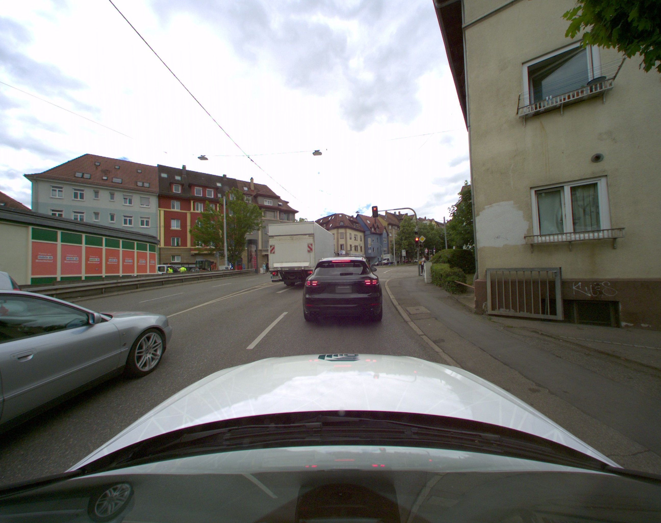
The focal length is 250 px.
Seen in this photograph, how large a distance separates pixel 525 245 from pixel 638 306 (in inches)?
82.6

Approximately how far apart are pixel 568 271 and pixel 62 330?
8.35m

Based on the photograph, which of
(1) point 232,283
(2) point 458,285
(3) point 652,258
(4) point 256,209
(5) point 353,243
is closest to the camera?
(3) point 652,258

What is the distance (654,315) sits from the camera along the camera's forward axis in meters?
4.62

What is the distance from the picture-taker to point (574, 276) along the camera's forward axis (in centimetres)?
534

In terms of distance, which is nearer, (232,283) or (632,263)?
(632,263)

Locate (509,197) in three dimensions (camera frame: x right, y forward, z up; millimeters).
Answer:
(4219, 6000, 1486)

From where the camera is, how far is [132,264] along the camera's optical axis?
653 inches

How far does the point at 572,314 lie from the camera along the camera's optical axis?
544 cm

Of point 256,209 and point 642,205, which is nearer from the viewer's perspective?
point 642,205

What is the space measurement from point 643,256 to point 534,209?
6.44ft

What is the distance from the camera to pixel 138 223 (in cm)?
4109

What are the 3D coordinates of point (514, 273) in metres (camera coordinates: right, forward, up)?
(4.28, 5.91, -0.32)

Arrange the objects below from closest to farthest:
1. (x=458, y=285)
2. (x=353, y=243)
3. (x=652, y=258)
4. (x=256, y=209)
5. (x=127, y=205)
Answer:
(x=652, y=258) < (x=458, y=285) < (x=256, y=209) < (x=127, y=205) < (x=353, y=243)

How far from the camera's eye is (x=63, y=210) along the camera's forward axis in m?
36.0

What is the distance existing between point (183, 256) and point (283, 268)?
132 feet

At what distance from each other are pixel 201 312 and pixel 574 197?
394 inches

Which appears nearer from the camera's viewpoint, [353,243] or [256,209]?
[256,209]

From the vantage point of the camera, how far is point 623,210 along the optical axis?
16.1 ft

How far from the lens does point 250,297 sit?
10.8m

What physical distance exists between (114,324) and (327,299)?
365 cm

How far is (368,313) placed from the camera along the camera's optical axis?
5.73 metres

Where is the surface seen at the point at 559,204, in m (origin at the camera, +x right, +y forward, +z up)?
(5.05, 5.57, 1.23)
